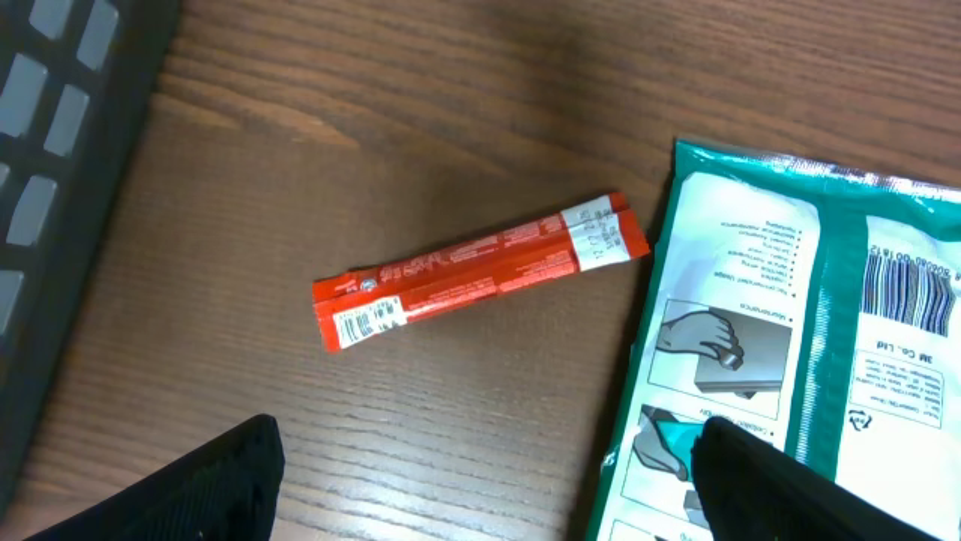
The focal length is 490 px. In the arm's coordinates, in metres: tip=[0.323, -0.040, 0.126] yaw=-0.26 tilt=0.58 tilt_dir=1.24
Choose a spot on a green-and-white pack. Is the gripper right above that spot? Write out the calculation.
Green-and-white pack: at (799, 337)
Where the gripper would land: (466, 377)
Offset right in the image ≈ 0.135 m
Offset up in the image ≈ 0.020 m
Image right, in the arm's axes = (cos(yaw), sin(yaw)) = (cos(-0.26), sin(-0.26)) = (0.966, -0.257)
Image up, in the arm's axes = (-sin(yaw), cos(yaw)) = (0.257, 0.966)
Move = offset right × image right + offset up × image up = 0.135 × (0.966, -0.257) + 0.020 × (0.257, 0.966) = (0.136, -0.015) m
Goal = tip + move = (0.323, -0.040) + (0.136, -0.015) = (0.459, -0.055) m
Distance to move = √(0.136² + (-0.015)²) = 0.137 m
Lined up (within 0.02 m)? 0.137 ≥ 0.02, so no
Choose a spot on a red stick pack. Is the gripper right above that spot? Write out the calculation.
Red stick pack: at (589, 238)
Where the gripper would land: (466, 377)
Offset right in the image ≈ 0.056 m
Offset up in the image ≈ 0.066 m
Image right, in the arm's axes = (cos(yaw), sin(yaw)) = (cos(-0.26), sin(-0.26)) = (0.966, -0.257)
Image up, in the arm's axes = (-sin(yaw), cos(yaw)) = (0.257, 0.966)
Move = offset right × image right + offset up × image up = 0.056 × (0.966, -0.257) + 0.066 × (0.257, 0.966) = (0.071, 0.049) m
Goal = tip + move = (0.323, -0.040) + (0.071, 0.049) = (0.394, 0.009) m
Distance to move = √(0.071² + 0.049²) = 0.086 m
Lined up (within 0.02 m)? 0.086 ≥ 0.02, so no
